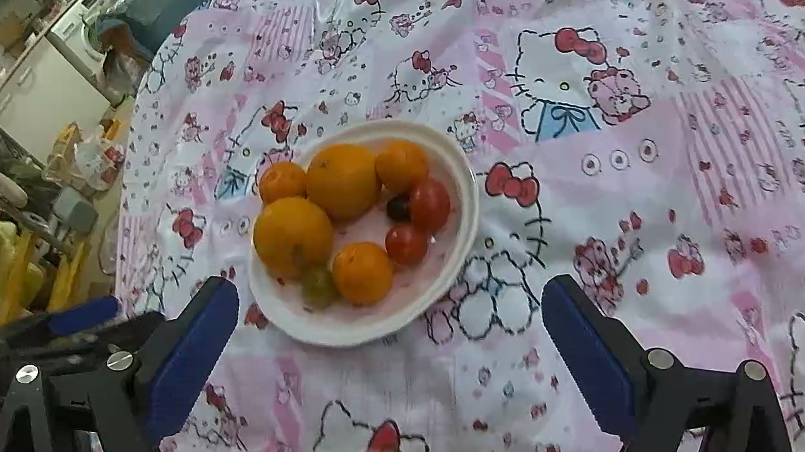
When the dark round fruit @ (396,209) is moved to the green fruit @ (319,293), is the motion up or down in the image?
Down
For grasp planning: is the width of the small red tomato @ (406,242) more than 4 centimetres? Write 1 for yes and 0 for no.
0
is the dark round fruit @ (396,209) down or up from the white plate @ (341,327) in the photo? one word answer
Up
